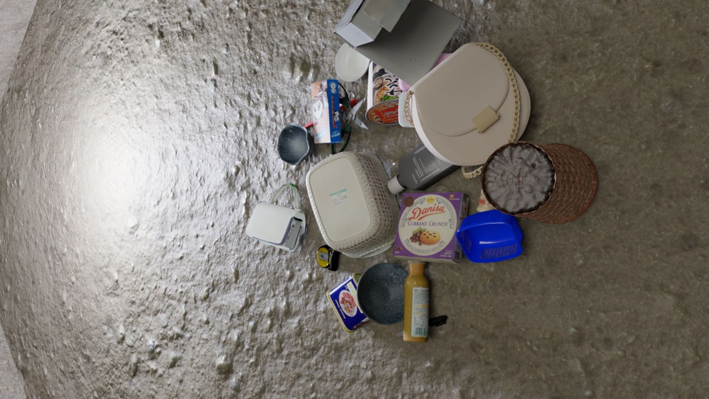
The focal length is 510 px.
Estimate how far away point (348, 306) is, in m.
1.183
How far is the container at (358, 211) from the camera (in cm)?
116.7
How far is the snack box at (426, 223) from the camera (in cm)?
108.1
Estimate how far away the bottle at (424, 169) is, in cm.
111.6
